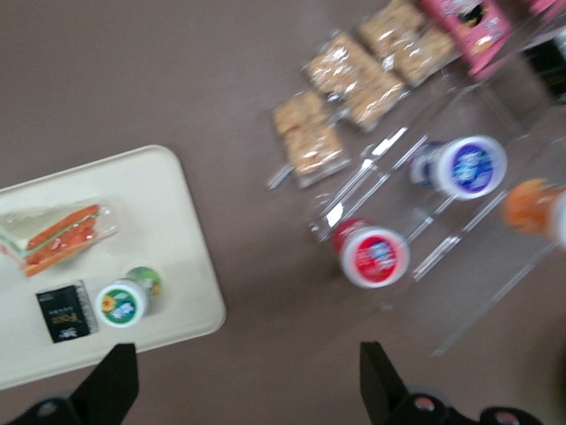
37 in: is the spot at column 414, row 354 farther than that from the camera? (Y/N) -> N
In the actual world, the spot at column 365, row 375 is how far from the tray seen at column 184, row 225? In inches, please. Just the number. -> 16.5
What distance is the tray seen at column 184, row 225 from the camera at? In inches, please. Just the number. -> 20.2
